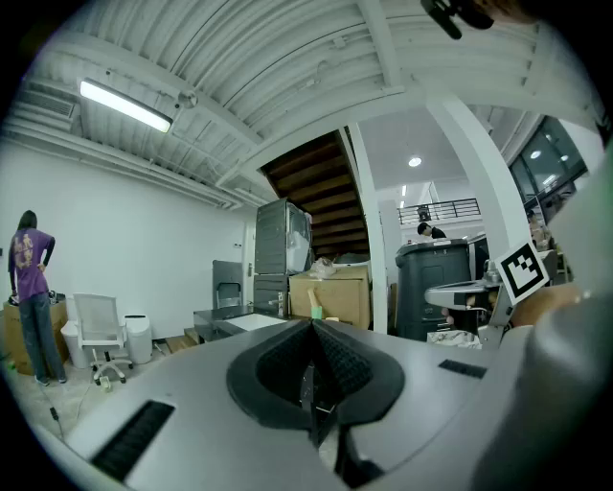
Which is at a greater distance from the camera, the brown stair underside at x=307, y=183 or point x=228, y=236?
Measured from the camera, the farther of the brown stair underside at x=307, y=183 and point x=228, y=236 is point x=228, y=236.
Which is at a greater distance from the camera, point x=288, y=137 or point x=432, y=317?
Measured from the camera, the farther of point x=288, y=137 and point x=432, y=317 is point x=288, y=137.
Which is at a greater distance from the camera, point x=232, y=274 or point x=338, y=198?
Measured from the camera, the farther of point x=232, y=274 and point x=338, y=198 is point x=232, y=274.
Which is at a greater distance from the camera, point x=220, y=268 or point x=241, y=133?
Measured from the camera, the farther of point x=220, y=268 and point x=241, y=133 is point x=220, y=268.
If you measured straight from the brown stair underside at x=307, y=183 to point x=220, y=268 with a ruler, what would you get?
distance from the brown stair underside at x=307, y=183 to point x=220, y=268 is roughly 7 feet
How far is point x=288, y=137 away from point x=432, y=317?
Measured in 3D, the distance from point x=288, y=137 to point x=432, y=317 is 7 feet.
